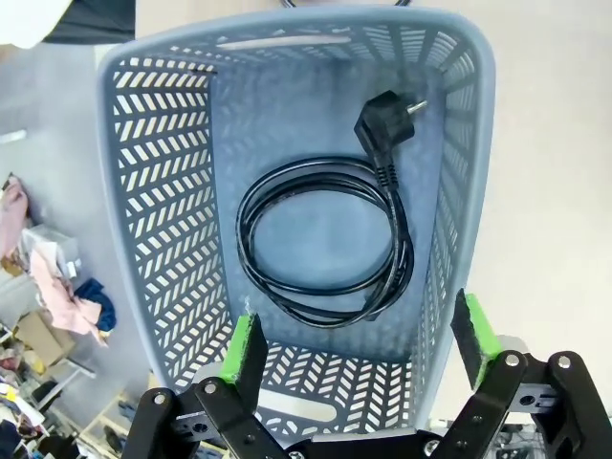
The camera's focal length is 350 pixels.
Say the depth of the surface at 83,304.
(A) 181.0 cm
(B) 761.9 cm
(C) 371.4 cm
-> (A) 181.0 cm
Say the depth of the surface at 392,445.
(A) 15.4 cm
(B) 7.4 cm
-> (B) 7.4 cm
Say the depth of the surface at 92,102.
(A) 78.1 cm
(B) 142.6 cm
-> (B) 142.6 cm
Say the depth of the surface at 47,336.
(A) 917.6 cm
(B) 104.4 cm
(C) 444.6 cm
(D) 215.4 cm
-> (D) 215.4 cm
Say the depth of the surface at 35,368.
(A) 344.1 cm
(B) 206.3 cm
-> (B) 206.3 cm
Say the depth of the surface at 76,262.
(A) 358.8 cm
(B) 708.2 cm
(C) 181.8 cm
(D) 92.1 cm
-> (C) 181.8 cm
